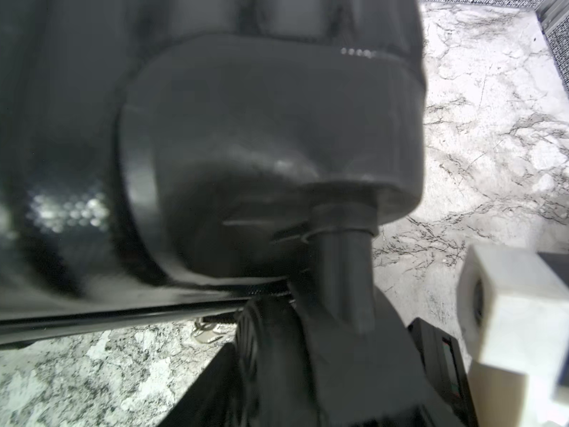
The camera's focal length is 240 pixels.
Question: Need to know if pixel (542, 120) is further from the camera than pixel (174, 356).
Answer: yes

Question: Give me the depth of pixel (501, 340). [m]
Answer: Measured from the camera, pixel (501, 340) is 0.064 meters away.

Question: Checking: how far is pixel (397, 298) from my camera right now in m?
Answer: The depth of pixel (397, 298) is 0.239 meters.

Question: How much distance separates the camera from pixel (70, 392) in m?
Answer: In this image, the depth of pixel (70, 392) is roughly 0.211 meters.

Question: Depth-wise, pixel (549, 47) or pixel (507, 151): which comes first?
Answer: Looking at pixel (549, 47) and pixel (507, 151), what sits nearer the lens is pixel (507, 151).

Question: Pixel (501, 340) is how far from pixel (70, 392) in m?
Answer: Between pixel (70, 392) and pixel (501, 340), the distance is 0.301 meters.

Question: what is distance between pixel (507, 151) and pixel (542, 120)
[m]
Answer: The straight-line distance between pixel (507, 151) and pixel (542, 120) is 0.080 meters.

